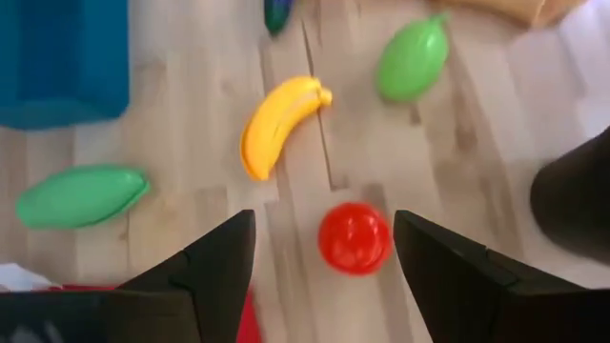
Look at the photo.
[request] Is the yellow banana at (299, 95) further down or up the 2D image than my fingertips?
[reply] Up.
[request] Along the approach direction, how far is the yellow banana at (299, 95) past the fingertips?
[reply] 15.6 cm.
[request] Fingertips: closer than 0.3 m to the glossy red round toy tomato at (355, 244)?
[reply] Yes.
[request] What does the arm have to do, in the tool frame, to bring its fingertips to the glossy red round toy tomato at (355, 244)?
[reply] 2.7 cm right, 7.6 cm down and 10.0 cm forward.
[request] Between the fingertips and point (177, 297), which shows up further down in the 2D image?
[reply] Point (177, 297).
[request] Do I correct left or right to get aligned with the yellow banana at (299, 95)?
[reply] Left.
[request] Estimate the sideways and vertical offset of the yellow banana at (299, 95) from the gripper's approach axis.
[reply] 1.4 cm left and 2.5 cm up.
